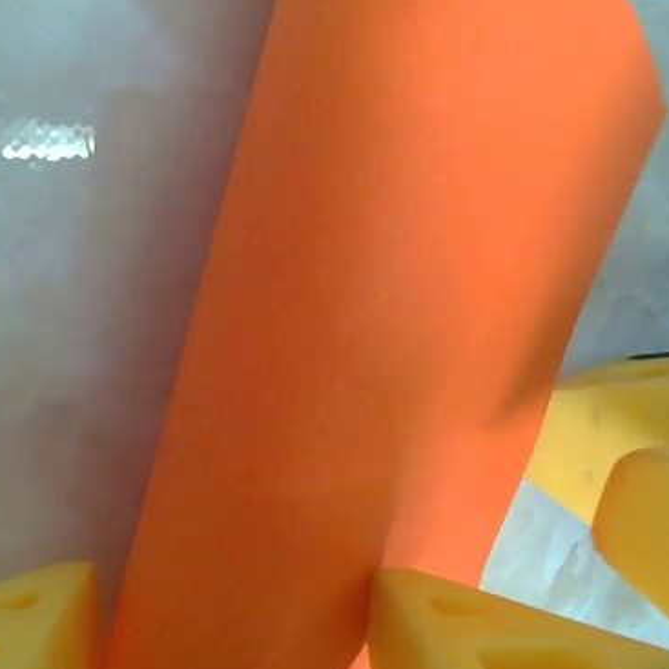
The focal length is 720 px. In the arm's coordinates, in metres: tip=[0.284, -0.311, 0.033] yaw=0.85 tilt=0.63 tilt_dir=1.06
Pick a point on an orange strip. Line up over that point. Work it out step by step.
Orange strip: pixel (454, 117)
Going straight down, the gripper lands at: (236, 599)
Error right in the image ≈ 0.019 m
Error up in the image ≈ 0.060 m
Image right, in the arm's axes = (cos(yaw), sin(yaw)) = (cos(0.85), sin(0.85)) = (0.660, 0.751)
Image up, in the arm's axes = (-sin(yaw), cos(yaw)) = (-0.751, 0.660)
Move = error right · image right + error up · image up = 0.019 · (0.660, 0.751) + 0.060 · (-0.751, 0.660) = (-0.033, 0.054) m
Target = tip + move = (0.284, -0.311) + (-0.033, 0.054) = (0.251, -0.257) m
Distance to move = √((-0.033)² + 0.054²) = 0.063 m
Lined up already (within 0.02 m)? 0.063 ≥ 0.02, so no
